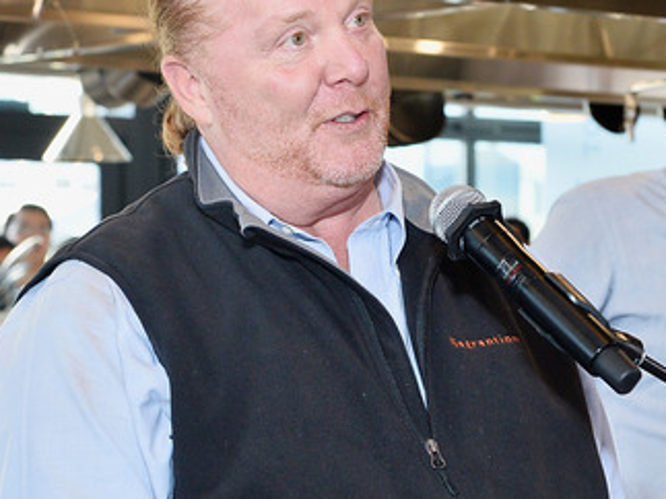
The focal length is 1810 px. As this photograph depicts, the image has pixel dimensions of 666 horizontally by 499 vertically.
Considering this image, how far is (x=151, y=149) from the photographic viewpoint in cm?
938

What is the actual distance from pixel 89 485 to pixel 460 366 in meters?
0.34

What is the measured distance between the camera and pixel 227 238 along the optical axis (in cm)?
144

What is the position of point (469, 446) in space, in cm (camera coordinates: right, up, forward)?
(11, -16, 143)

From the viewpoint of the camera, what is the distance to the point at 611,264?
2.38 metres

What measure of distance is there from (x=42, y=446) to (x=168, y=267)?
0.57ft

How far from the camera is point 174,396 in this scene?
1.35 meters

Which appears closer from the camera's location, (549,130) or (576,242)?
(576,242)

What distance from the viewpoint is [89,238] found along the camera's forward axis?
1.41 meters

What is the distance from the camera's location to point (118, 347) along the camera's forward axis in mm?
1345

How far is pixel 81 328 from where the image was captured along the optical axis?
4.37 ft

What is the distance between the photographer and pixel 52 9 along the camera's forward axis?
3.50m

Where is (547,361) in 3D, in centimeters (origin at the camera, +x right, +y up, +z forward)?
(19, -10, 156)

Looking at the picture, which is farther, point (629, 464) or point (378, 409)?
point (629, 464)

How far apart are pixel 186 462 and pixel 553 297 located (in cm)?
30

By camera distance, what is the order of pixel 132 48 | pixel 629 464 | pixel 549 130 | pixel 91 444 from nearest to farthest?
pixel 91 444, pixel 629 464, pixel 132 48, pixel 549 130

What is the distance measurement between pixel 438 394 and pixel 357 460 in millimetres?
111

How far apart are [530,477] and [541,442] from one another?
1.8 inches

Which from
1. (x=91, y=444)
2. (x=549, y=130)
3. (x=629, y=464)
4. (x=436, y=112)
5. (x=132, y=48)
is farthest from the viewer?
(x=549, y=130)

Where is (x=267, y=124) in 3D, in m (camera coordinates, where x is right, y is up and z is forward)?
(-0.05, 0.10, 1.45)

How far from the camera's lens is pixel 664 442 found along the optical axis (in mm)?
2329

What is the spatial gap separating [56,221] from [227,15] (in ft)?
25.8

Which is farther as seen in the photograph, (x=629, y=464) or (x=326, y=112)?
(x=629, y=464)
